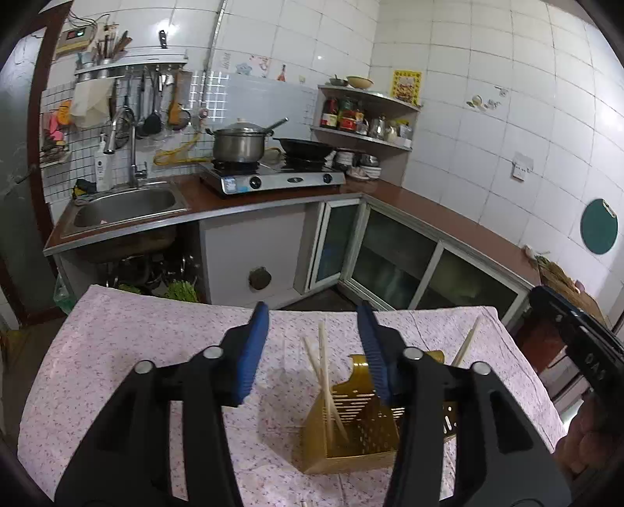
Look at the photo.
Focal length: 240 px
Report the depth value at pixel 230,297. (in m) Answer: approximately 1.131 meters
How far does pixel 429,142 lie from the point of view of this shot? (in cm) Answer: approximately 147.8 centimeters
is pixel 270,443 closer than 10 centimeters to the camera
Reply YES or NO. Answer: NO
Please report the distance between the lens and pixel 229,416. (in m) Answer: approximately 0.252 meters
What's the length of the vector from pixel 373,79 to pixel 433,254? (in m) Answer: approximately 1.571 meters
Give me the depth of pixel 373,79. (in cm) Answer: approximately 163.4 centimeters
